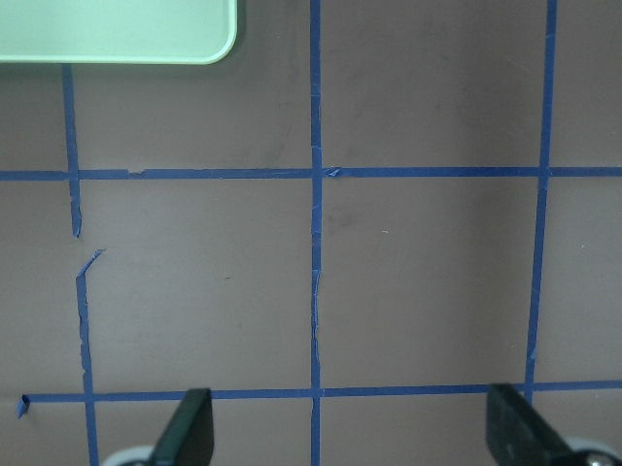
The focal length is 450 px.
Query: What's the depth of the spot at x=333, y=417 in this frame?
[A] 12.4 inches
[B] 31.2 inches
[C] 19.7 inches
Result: [C] 19.7 inches
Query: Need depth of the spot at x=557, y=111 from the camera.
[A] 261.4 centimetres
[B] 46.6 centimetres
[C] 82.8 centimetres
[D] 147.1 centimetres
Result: [B] 46.6 centimetres
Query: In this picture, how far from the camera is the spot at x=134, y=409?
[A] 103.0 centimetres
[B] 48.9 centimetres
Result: [B] 48.9 centimetres
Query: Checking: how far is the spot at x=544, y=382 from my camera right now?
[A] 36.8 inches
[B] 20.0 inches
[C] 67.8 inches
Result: [B] 20.0 inches
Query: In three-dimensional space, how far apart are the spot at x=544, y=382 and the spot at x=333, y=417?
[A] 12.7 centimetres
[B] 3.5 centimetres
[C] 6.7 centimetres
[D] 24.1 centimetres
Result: [D] 24.1 centimetres
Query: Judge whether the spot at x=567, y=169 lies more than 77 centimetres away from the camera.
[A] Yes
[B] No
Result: [B] No
